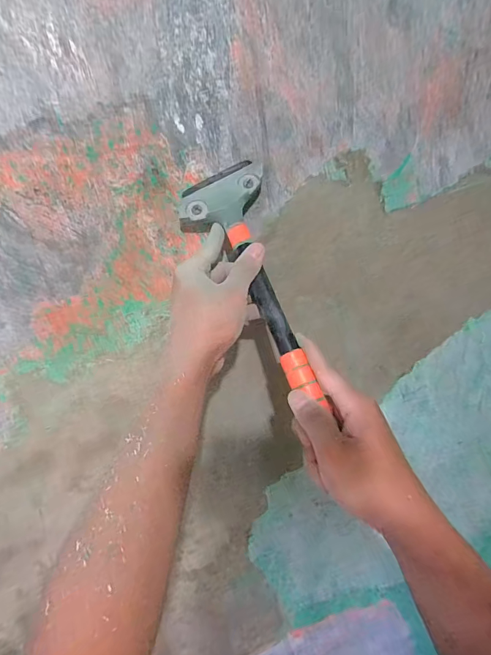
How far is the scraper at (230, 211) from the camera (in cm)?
35.8
